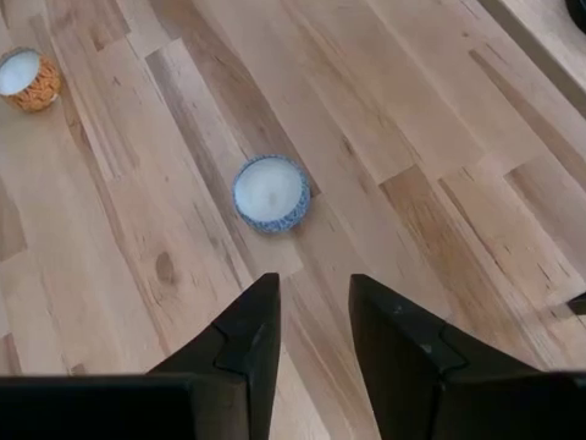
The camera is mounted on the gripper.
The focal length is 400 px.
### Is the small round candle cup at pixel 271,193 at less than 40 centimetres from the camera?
yes

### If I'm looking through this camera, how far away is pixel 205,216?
In this image, the depth of pixel 205,216 is roughly 35.7 centimetres.

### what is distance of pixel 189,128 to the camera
Pixel 189,128 has a depth from the camera of 38.4 centimetres.

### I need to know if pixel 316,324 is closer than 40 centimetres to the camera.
yes

